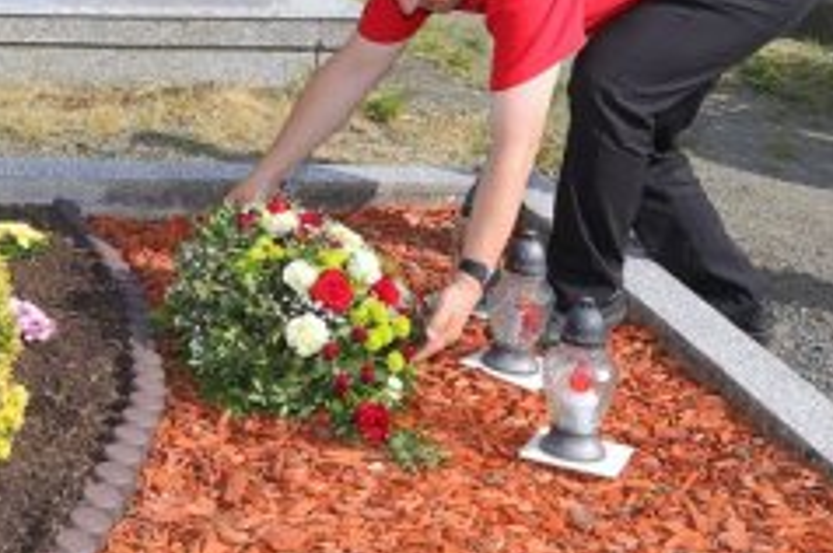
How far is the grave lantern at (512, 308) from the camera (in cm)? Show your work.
Endpoints: (538, 230), (484, 375)
Real size ≈ 34.4 cm
Size in pixels = √((538 − 484)² + (375 − 230)²) = 155 px
Focal length ≈ 1790 px
Distance from the camera = focal length × real size ÷ size in pixels = 1790 × 34.4 ÷ 155 = 397.3 cm
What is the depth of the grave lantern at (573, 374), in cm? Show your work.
Endpoints: (582, 300), (569, 467)
Real size ≈ 32.7 cm
Size in pixels = √((582 − 569)² + (467 − 300)²) = 168 px
Distance from the camera = focal length × real size ÷ size in pixels = 1790 × 32.7 ÷ 168 = 348.4 cm
